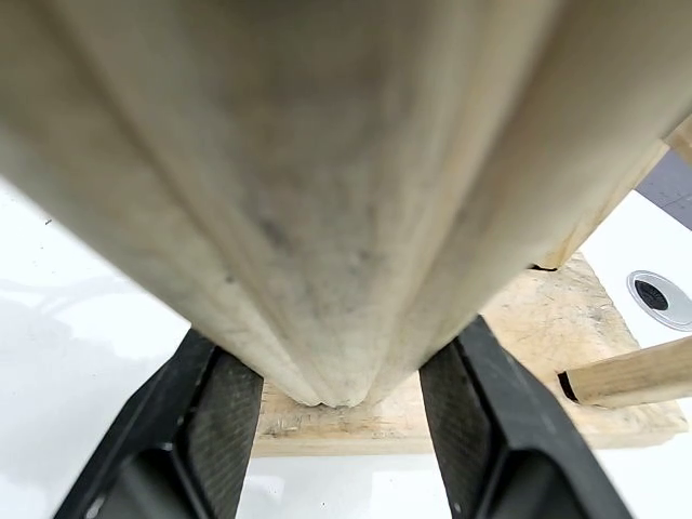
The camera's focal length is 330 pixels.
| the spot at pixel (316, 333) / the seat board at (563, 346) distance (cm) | 17 |
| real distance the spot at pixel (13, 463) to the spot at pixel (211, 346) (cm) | 14 |
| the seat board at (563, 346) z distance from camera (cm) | 17 |
